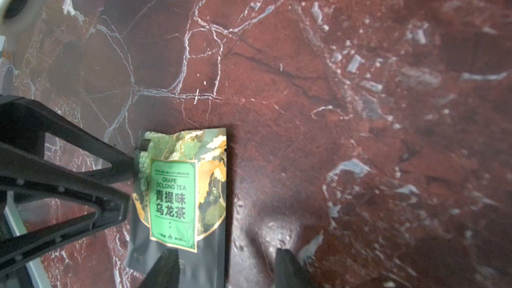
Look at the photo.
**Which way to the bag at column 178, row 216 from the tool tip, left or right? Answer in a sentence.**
To reach the bag at column 178, row 216, the hand has to go left.

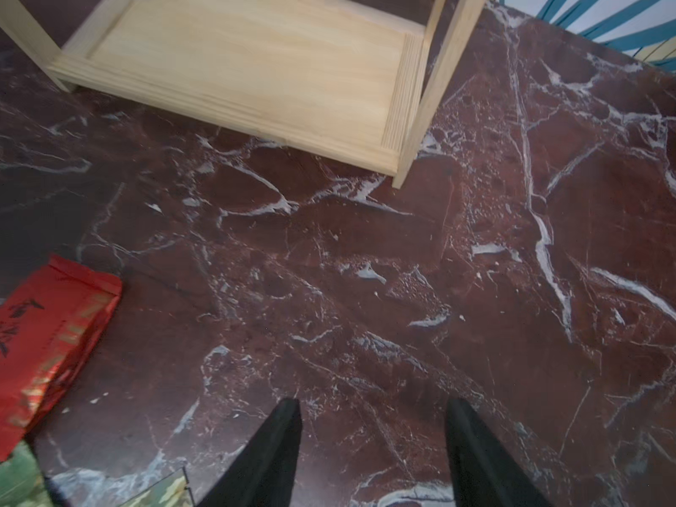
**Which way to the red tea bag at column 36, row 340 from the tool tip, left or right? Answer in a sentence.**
To reach the red tea bag, the hand has to go left.

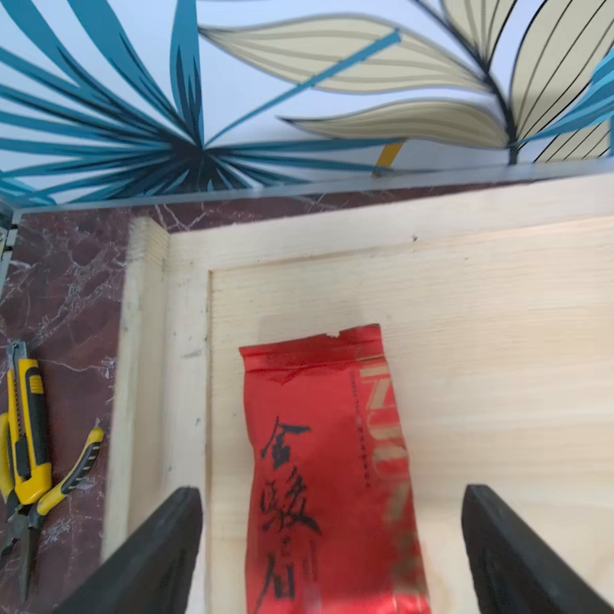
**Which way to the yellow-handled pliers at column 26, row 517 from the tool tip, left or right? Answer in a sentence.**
To reach the yellow-handled pliers at column 26, row 517, the hand has to go left.

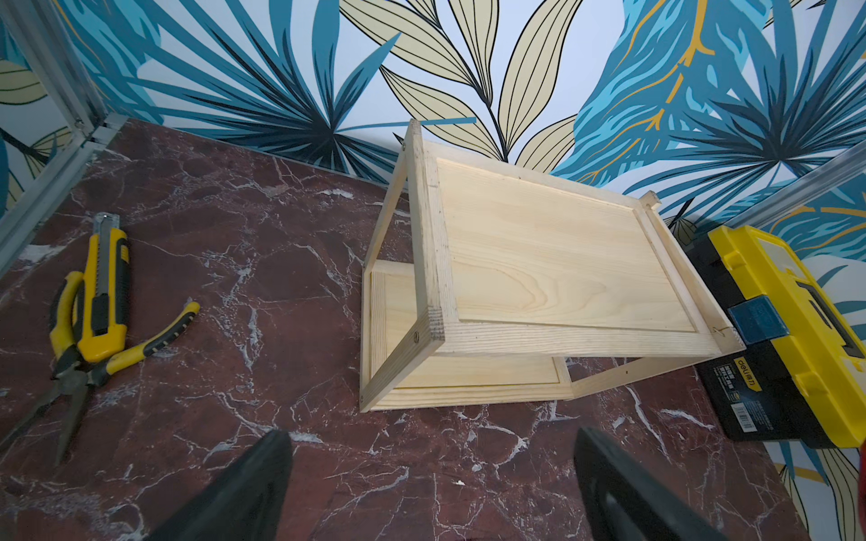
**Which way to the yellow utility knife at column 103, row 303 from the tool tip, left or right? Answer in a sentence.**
To reach the yellow utility knife at column 103, row 303, the hand has to go left.

